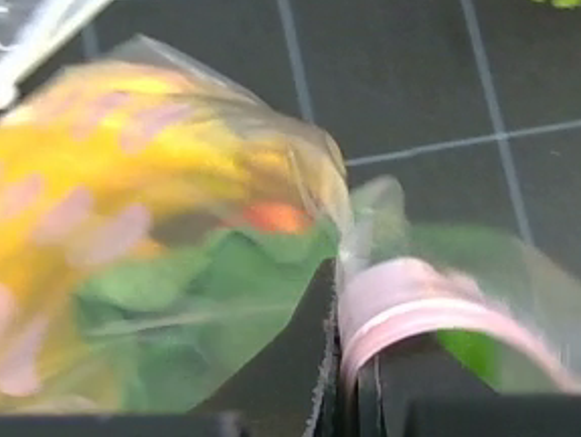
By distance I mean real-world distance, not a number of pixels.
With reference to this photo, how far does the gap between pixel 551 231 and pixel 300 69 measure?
167mm

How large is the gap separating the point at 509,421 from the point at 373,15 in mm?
429

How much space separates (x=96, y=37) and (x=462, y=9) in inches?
8.07

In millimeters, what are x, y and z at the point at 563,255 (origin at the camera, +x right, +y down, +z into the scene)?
(155, 21, 437)

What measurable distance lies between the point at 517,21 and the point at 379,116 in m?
0.108

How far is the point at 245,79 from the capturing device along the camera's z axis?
42.4 cm

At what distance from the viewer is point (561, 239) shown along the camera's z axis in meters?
0.439

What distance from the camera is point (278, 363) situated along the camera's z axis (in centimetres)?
9.8

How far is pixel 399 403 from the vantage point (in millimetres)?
82

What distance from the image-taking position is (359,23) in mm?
441

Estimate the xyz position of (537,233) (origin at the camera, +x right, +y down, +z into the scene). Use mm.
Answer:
(139, 9, 437)

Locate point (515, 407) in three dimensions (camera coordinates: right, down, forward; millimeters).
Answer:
(10, 8, 34)

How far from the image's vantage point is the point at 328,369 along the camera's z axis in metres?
0.096

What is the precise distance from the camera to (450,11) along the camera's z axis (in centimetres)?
45.2

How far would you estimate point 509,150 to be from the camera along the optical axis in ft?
1.453

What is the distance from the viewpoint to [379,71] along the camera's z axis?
1.437ft
